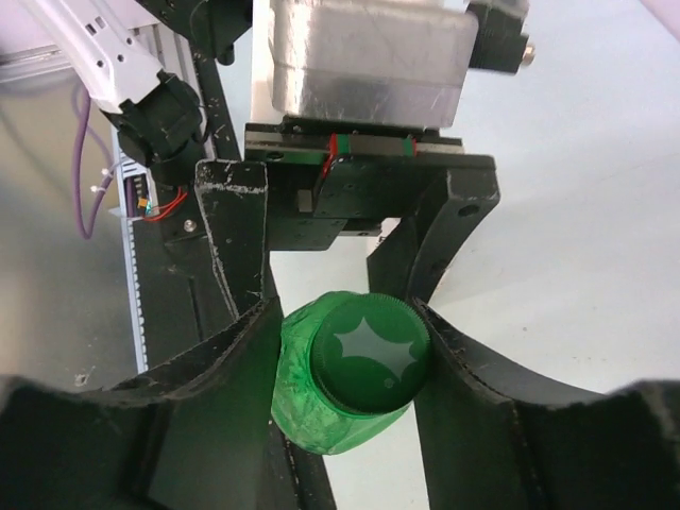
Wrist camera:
Input: Where along the depth axis is the point at (380,308), counting from the camera?
Output: The point at (380,308) lies at roughly 10.5 centimetres from the camera.
Input: Hey, which is nearer the camera, the point at (514,211) or the point at (594,428)?
Output: Looking at the point at (514,211) and the point at (594,428), what sits nearer the lens is the point at (594,428).
Input: Checking: how far is the point at (18,336) from my camera right now?
Output: The depth at the point at (18,336) is 45.3 centimetres.
